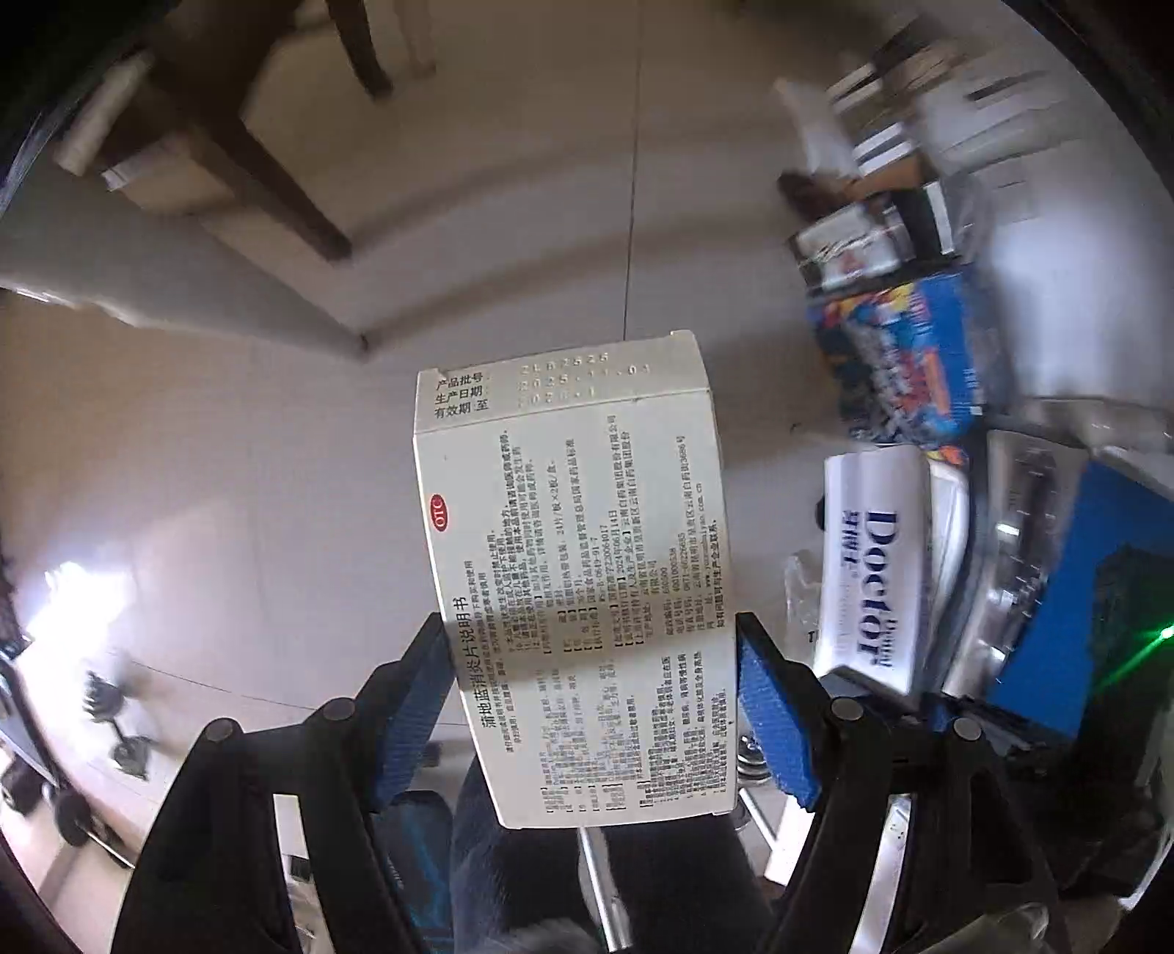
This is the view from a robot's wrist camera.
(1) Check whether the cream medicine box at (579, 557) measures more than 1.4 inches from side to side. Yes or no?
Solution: Yes
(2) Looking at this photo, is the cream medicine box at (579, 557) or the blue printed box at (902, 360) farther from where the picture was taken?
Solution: The blue printed box is the more distant one.
